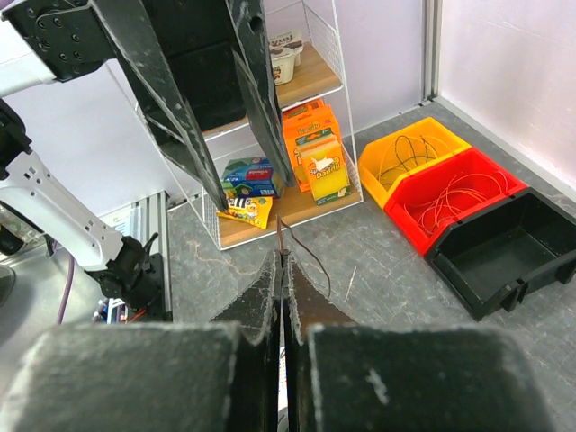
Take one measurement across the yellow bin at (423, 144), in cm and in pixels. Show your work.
Physical size ~ 18.3 cm
Opposite edges: (363, 185), (445, 127)
Apparent size = sqrt((445 - 363)**2 + (185 - 127)**2) = 100 px
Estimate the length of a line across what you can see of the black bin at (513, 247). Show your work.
Physical size ~ 13.1 cm
Opposite edges: (485, 208), (527, 293)
Apparent size = sqrt((527 - 485)**2 + (293 - 208)**2) = 95 px
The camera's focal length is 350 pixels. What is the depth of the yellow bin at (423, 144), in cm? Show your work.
Depth = focal length * physical size / apparent size = 350 * 18.3 / 100 = 64.0 cm
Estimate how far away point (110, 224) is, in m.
0.854
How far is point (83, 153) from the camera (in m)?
0.775
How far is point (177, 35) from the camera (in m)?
0.183
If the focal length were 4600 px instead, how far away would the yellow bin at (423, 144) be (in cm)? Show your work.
Depth = focal length * physical size / apparent size = 4600 * 18.3 / 100 = 841.8 cm
